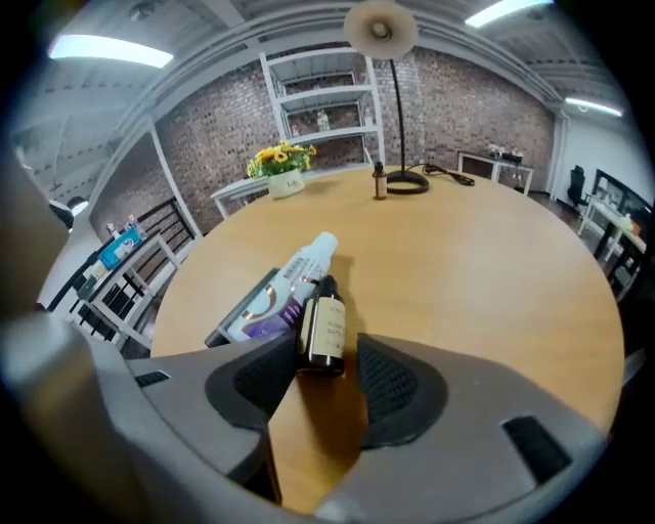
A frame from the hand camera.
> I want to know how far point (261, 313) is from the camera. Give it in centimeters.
10.5cm.
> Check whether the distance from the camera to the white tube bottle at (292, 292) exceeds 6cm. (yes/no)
Yes.
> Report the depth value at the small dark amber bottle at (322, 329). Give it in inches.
4.0in.
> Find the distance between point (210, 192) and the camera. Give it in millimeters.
2143mm.
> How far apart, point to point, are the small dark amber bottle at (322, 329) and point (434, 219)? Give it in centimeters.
25.3cm.
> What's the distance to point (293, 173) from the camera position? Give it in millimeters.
484mm.
